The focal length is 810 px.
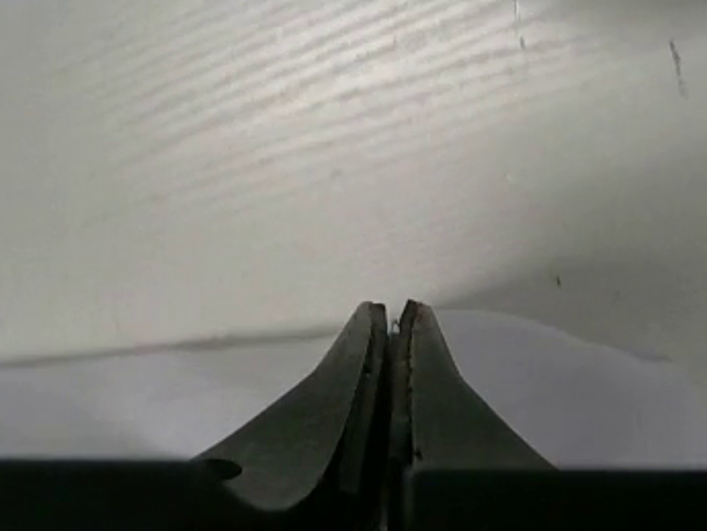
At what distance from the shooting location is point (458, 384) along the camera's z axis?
0.103m

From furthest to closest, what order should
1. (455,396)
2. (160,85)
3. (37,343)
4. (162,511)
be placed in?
(37,343) > (160,85) > (455,396) > (162,511)

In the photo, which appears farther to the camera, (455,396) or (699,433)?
(699,433)

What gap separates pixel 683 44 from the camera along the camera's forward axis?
7.89 inches

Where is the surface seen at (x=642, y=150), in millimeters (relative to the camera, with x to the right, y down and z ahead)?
(77, -31, 208)

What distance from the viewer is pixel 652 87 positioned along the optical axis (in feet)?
0.669

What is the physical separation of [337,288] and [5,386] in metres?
0.110

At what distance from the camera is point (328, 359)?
11.4 centimetres

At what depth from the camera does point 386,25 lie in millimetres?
215

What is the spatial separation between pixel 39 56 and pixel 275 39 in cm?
7.0

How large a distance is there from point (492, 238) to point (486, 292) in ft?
0.050

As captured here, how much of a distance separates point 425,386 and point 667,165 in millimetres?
136

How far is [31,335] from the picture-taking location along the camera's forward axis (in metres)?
0.254

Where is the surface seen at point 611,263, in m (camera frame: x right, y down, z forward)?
(0.071, -0.001, 0.215)

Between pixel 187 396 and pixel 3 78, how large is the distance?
0.107m

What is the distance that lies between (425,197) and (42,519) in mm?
193

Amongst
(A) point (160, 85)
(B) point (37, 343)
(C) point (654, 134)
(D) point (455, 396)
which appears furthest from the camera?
(B) point (37, 343)

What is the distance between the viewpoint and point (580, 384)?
0.222 meters

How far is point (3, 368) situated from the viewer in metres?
0.258

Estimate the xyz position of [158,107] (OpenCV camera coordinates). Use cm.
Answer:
(-5.5, -4.5, 23.2)

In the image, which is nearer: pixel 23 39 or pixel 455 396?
pixel 455 396

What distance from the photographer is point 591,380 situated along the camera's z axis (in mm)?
222
